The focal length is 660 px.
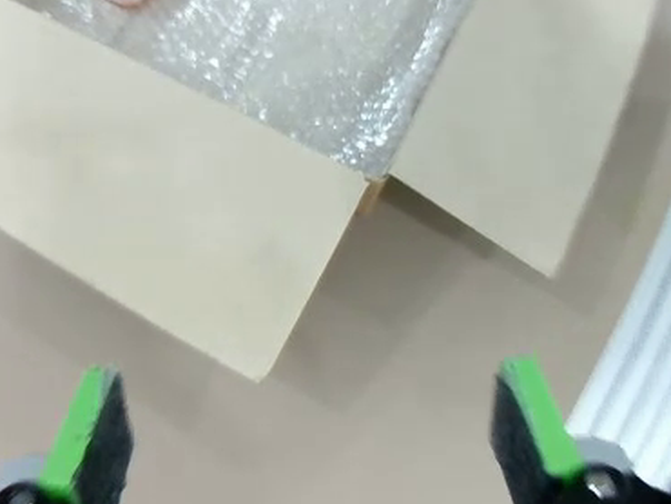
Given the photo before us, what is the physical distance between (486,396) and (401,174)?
18.0 centimetres

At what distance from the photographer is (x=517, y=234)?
0.366 meters

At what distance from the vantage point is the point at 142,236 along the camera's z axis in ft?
1.176

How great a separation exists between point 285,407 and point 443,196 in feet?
0.585

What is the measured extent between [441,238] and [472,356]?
0.083m

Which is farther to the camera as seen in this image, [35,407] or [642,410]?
[642,410]

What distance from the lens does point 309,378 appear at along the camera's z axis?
43.0 cm

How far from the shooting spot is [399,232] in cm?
44.5

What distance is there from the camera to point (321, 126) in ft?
1.454

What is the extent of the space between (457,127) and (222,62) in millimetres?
190

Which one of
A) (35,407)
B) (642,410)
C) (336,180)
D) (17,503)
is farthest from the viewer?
(642,410)

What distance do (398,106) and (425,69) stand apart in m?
0.032

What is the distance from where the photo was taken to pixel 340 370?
0.432m

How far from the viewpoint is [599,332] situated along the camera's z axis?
1.450ft

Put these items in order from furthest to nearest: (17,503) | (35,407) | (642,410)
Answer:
1. (642,410)
2. (35,407)
3. (17,503)

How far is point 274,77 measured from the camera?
17.65 inches

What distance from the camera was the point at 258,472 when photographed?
0.421 metres

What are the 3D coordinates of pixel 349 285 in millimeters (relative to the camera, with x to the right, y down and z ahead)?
(9, 23, 439)

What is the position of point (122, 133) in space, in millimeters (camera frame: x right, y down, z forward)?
(-121, -67, 355)

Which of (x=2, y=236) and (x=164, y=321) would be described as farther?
(x=2, y=236)

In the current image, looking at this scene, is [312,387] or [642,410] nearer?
[312,387]

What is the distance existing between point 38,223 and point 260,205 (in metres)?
0.136

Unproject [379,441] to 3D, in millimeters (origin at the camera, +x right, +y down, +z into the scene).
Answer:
(30, 127, 426)
